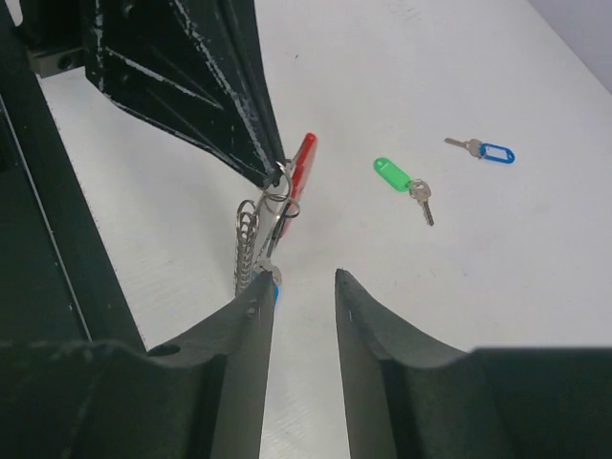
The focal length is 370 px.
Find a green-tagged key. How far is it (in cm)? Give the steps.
Pixel: (396, 177)
Edge pixels: (375, 159), (409, 189)
Size in pixels = sqrt((409 - 375)^2 + (189 - 159)^2) = 45 px
Actual size ≈ 4.9 cm
Distance = focal length * actual size / size in pixels = 370 * 4.9 / 45 = 40.3 cm
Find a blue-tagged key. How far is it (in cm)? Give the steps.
Pixel: (481, 150)
Edge pixels: (445, 139), (515, 159)
Size in pixels = sqrt((515 - 445)^2 + (159 - 139)^2) = 73 px
Actual size ≈ 9.3 cm
Distance = focal length * actual size / size in pixels = 370 * 9.3 / 73 = 47.1 cm
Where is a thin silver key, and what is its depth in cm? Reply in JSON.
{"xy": [419, 190], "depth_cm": 40.8}
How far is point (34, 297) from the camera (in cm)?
29.4
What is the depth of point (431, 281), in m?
0.372
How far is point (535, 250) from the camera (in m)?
0.413
